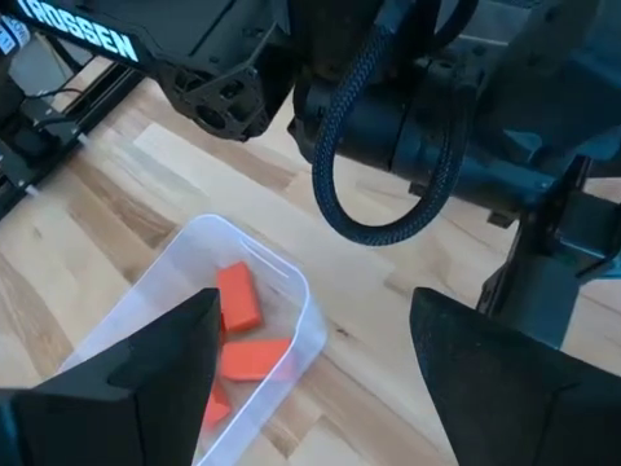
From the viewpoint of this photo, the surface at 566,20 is 5 in away.
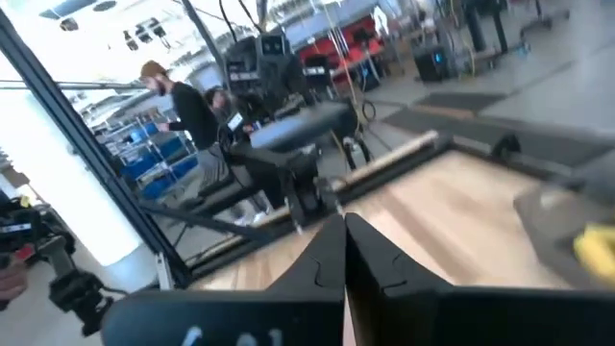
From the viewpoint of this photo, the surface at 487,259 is 17 in away.
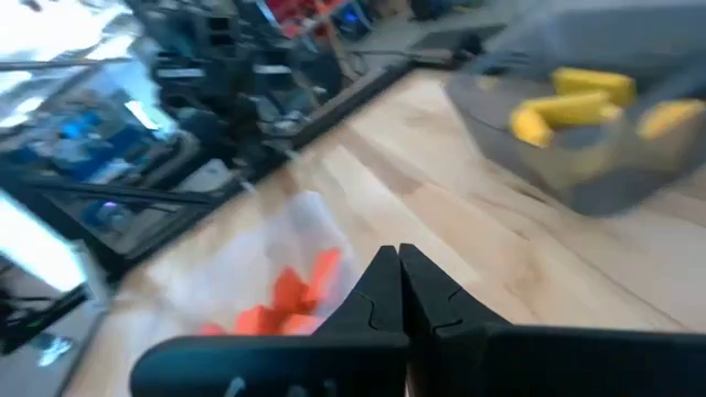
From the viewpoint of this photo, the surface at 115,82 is 176 in away.
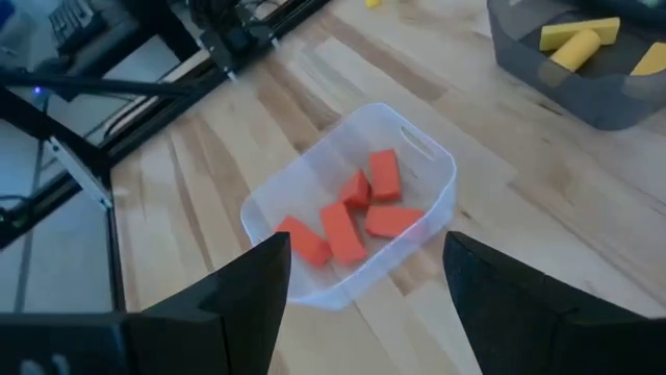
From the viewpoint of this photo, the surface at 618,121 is 13 in away.
